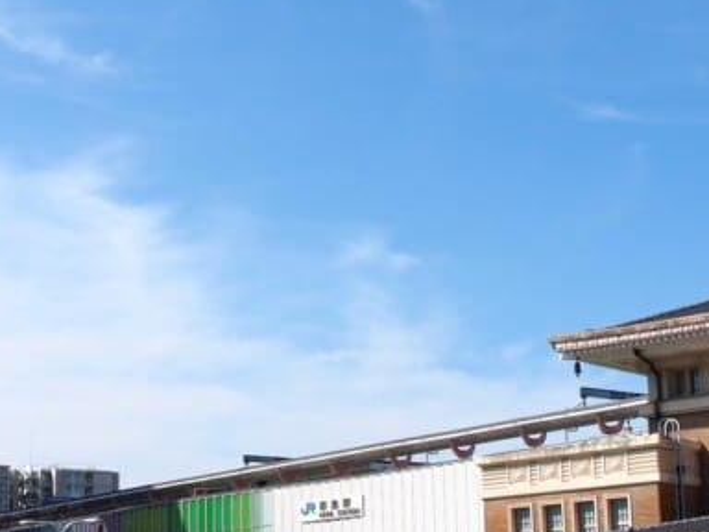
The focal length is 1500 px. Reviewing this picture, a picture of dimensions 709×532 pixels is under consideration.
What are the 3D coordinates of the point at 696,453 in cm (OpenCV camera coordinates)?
(911, 497, 4003)

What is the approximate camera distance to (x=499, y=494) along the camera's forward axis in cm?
4280

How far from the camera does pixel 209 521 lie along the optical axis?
68858 mm

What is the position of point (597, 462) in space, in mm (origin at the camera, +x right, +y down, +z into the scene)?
(6557, 5295, 40633)

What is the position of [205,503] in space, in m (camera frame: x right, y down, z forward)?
(-6.81, 10.86, 69.14)

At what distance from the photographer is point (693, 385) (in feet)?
134

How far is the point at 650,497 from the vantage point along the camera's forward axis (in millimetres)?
39092

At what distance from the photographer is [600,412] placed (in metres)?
58.3

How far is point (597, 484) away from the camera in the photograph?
40.5 meters

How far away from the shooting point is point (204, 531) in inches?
2724

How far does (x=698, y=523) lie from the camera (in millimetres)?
35341

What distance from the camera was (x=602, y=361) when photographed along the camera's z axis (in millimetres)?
42234
